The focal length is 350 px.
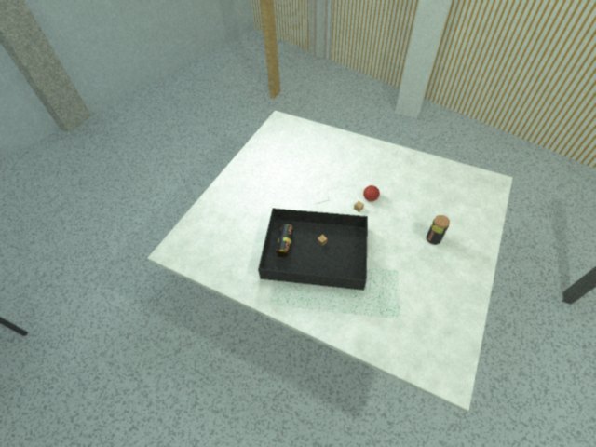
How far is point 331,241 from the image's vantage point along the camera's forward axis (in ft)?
4.814

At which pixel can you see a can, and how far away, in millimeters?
(284, 240), 1413 millimeters

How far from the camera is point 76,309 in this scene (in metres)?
2.102

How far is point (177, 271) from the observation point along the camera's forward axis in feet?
4.614

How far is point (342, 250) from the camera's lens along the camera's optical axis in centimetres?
144.1

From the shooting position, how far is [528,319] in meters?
1.987

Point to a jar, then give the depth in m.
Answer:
[438, 229], 1.364 m

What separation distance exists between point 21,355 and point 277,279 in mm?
1636

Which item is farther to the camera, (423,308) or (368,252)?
(368,252)

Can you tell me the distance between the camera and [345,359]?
6.182 feet

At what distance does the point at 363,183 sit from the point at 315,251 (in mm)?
445

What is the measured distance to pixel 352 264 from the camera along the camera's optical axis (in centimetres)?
140.0

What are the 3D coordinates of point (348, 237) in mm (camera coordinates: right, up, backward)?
(212, -56, -1479)

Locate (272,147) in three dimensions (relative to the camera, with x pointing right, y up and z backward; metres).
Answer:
(-0.133, 0.394, -1.836)

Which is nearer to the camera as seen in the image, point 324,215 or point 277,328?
point 324,215

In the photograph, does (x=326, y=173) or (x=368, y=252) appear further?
(x=326, y=173)

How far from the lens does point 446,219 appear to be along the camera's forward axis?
1.363 m

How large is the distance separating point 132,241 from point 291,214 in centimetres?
140.9

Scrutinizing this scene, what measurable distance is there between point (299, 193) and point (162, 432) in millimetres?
1325
